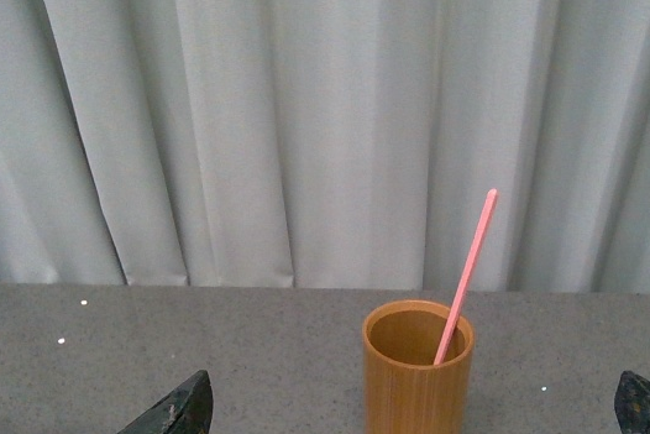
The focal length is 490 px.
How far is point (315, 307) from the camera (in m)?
0.61
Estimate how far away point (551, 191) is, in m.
0.63
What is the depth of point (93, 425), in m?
0.45
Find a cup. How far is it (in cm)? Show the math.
Pixel: (417, 397)
Opposite edges: (365, 393), (466, 393)
Span in pixels = 466 − 365 = 101 px
Actual span ≈ 7.5 cm
Distance from the camera = focal length × actual span ÷ span in pixels = 490 × 7.5 ÷ 101 = 36.4 cm
